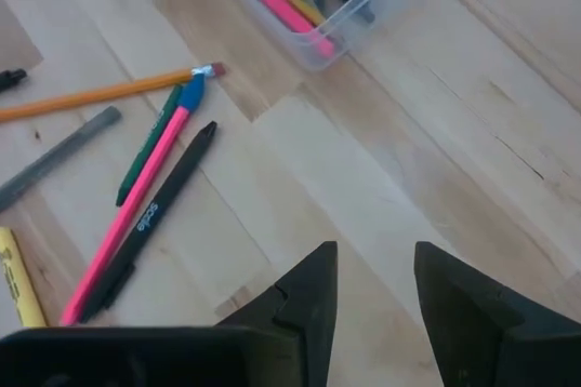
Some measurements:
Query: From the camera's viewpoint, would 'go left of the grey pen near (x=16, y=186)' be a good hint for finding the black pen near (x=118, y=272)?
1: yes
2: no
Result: 2
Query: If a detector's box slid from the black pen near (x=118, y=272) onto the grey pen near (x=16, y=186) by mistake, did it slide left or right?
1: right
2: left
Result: 2
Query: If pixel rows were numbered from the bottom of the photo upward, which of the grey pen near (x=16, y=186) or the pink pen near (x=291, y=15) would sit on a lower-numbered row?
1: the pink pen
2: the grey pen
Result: 2
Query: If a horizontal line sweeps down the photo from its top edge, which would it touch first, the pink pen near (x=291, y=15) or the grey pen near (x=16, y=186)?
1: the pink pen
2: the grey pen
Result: 1
